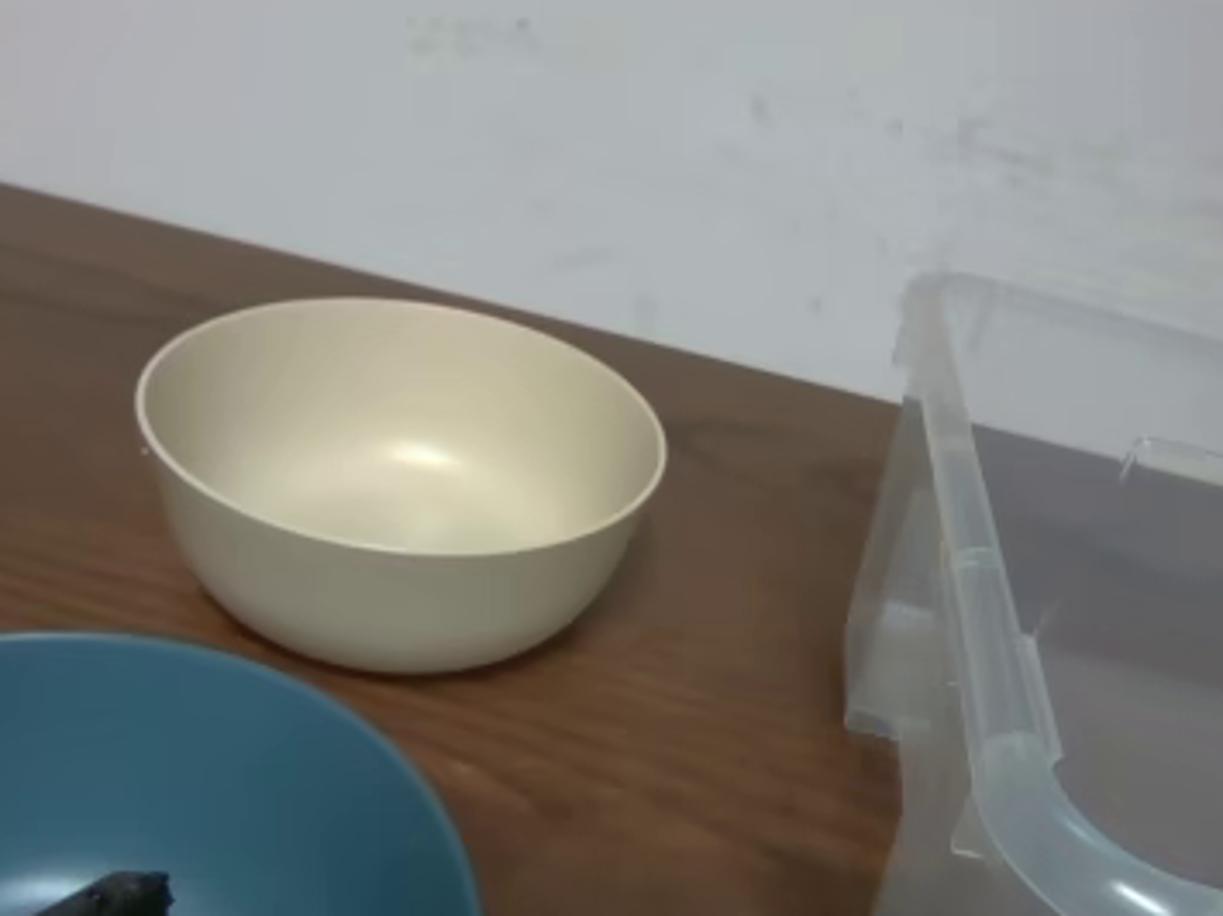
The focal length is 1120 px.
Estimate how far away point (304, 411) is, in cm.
41.9
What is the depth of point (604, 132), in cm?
55.6
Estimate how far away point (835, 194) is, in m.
0.558
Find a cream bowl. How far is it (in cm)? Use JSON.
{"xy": [411, 459], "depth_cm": 43.9}
